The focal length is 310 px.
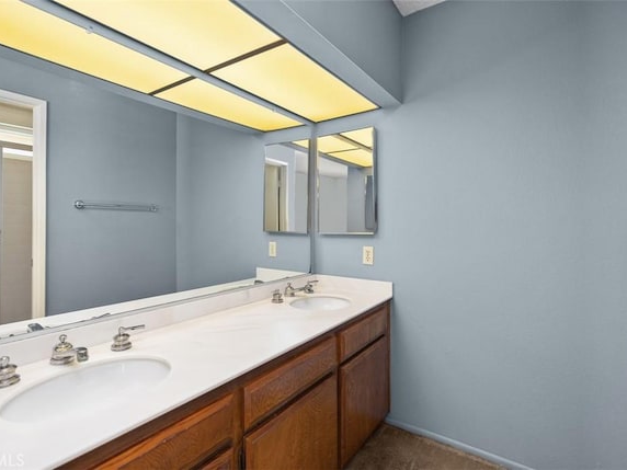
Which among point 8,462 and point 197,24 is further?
point 197,24

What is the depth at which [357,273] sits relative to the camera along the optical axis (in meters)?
2.12

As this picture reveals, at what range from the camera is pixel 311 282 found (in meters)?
2.19

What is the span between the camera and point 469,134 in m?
1.77

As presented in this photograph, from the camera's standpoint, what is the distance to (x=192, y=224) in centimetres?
142

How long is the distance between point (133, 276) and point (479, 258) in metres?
1.73

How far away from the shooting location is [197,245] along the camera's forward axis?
146cm

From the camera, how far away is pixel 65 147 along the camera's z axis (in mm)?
1022

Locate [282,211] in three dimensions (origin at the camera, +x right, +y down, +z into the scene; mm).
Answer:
(-213, -155, 2083)

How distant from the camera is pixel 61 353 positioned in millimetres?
956

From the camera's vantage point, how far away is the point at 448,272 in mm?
1840

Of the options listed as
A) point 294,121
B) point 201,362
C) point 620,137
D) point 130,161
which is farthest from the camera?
point 294,121

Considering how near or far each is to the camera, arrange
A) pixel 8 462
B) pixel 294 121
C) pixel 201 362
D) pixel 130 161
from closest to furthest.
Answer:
pixel 8 462
pixel 201 362
pixel 130 161
pixel 294 121

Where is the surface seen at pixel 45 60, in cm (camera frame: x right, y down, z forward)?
(-95, -61, 106)

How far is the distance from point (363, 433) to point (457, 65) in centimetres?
215

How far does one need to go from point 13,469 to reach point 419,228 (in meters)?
1.87

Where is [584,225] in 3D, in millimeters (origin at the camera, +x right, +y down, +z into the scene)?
(1274, -47, 1494)

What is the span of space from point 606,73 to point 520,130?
1.23 ft

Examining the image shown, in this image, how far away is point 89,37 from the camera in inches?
43.3

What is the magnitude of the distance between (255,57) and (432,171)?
1165 millimetres

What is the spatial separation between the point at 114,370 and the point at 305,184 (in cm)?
158

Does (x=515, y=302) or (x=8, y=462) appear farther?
(x=515, y=302)

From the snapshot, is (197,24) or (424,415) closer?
(197,24)
